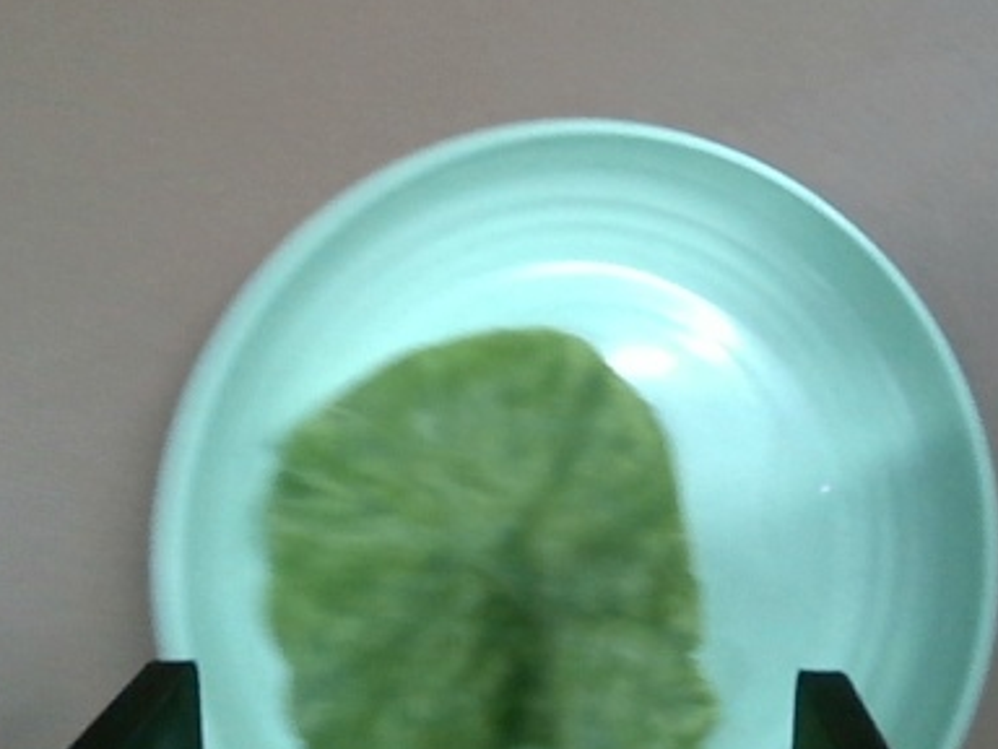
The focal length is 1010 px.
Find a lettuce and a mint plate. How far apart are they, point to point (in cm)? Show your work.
Lettuce: pixel (487, 576), depth: about 23.2 cm
Mint plate: pixel (879, 479), depth: about 27.2 cm
Difference in the image plane: about 10.4 cm
Depth difference = 27.2 - 23.2 = 4.0 cm
Straight-line distance = sqrt(difference in the image plane^2 + depth difference^2) = sqrt(10.4^2 + 4.0^2) = 11.1 cm
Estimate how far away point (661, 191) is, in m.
0.258
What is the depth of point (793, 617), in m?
0.267
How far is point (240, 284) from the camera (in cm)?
25.2
